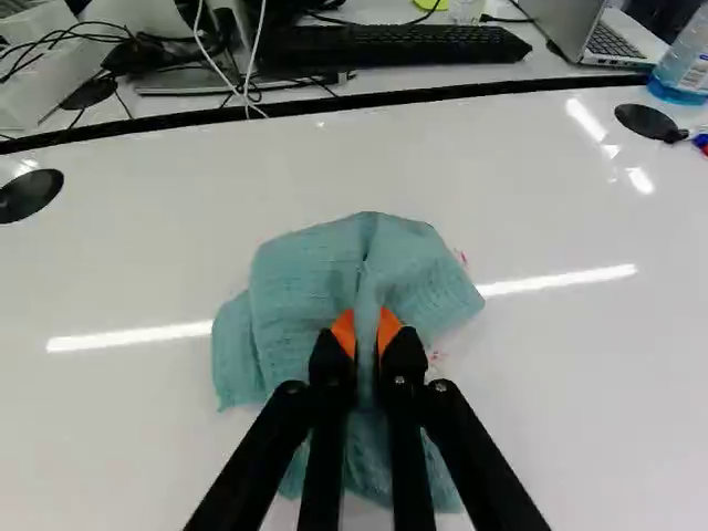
From the lens, the spot at x=367, y=178 is about 31 centimetres away.
The distance between the lens and the spot at x=416, y=392 is 12 centimetres.
The distance from the camera to the spot at x=257, y=320 is 18 centimetres.
The camera's distance to the spot at x=569, y=284 comes out to 24 centimetres.
The distance of the spot at x=569, y=284 from the spot at x=121, y=456 is about 37 centimetres.
The nearer to the camera, of the spot at x=335, y=344 and the spot at x=121, y=456, is the spot at x=335, y=344.
The scene depth at the spot at x=122, y=301 is 23 centimetres.
